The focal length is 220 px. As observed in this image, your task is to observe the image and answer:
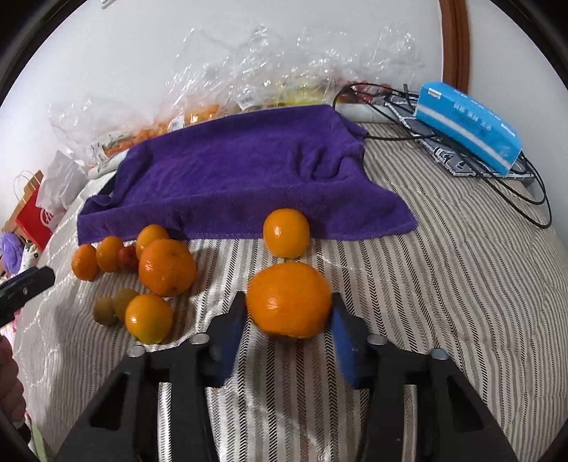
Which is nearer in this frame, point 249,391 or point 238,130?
point 249,391

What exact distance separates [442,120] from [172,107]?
1.652 ft

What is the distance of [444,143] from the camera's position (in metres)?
0.214

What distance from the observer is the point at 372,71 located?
0.299 meters

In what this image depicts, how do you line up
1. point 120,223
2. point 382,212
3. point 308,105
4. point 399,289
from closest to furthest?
point 399,289
point 382,212
point 120,223
point 308,105

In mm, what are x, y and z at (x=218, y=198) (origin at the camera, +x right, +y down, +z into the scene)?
(-51, -31, 151)

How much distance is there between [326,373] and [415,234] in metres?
0.119

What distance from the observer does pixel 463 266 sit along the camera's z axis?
12.4 centimetres

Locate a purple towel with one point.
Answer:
(241, 177)

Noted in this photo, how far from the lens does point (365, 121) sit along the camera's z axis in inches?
11.50

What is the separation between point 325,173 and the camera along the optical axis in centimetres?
19.0

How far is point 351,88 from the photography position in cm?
28.0

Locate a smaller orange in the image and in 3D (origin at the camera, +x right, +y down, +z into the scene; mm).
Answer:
[287, 232], at (-1, -6, 136)

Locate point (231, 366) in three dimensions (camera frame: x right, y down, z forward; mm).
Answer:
(-22, 48, 72)

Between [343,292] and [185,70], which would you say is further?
[185,70]

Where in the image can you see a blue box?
(469,124)

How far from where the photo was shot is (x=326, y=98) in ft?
0.899

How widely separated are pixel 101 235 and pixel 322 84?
1.253 ft

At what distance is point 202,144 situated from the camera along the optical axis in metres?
0.301

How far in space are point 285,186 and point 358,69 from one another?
0.340m
